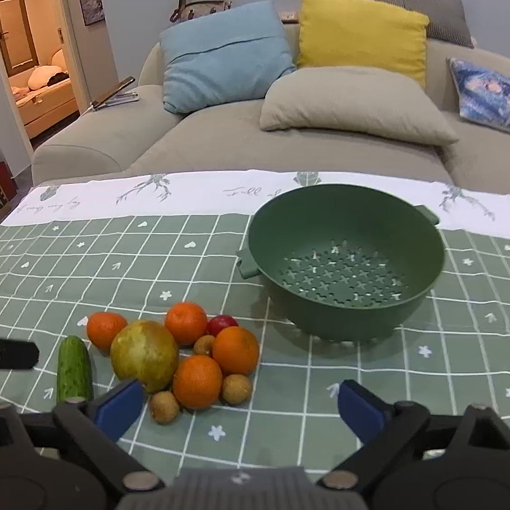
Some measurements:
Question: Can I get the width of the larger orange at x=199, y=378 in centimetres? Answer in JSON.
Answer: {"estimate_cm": 4.1}

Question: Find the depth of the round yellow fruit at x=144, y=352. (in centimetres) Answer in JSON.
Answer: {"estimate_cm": 27.0}

